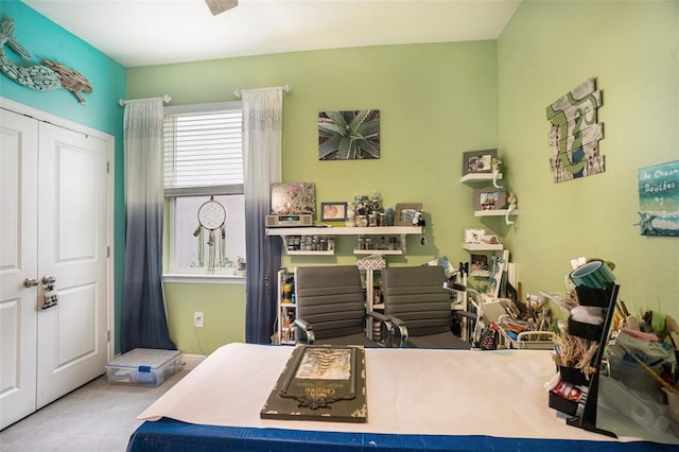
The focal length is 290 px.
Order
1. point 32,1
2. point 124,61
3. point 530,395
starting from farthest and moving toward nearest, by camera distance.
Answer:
point 124,61 > point 32,1 > point 530,395

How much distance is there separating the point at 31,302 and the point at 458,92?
3.79 metres

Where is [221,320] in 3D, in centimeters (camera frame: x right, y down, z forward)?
(-114, 92, 283)

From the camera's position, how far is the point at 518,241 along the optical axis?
2.27 meters

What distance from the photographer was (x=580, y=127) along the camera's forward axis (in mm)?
1564

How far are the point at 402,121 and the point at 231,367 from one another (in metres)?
2.35

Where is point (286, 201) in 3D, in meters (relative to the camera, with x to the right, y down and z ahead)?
(-0.48, -0.23, 2.65)

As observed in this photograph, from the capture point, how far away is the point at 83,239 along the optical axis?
2.53m

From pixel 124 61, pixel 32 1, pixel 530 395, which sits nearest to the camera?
pixel 530 395

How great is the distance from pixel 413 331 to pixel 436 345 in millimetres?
237

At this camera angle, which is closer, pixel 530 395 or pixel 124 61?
pixel 530 395

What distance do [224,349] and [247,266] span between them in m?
1.30

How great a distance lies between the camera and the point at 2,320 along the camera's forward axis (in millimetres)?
1967

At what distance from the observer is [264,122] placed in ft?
8.78

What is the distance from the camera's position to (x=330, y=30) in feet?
8.02

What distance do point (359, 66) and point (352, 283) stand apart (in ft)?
6.44

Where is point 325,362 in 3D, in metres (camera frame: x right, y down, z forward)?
(-0.06, 0.59, 1.25)

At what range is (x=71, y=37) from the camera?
8.07ft

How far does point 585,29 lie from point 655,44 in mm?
489

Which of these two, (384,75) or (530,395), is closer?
(530,395)

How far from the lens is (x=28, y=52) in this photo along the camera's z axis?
7.07ft

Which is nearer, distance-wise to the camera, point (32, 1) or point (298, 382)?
point (298, 382)

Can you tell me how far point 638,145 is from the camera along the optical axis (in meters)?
1.24
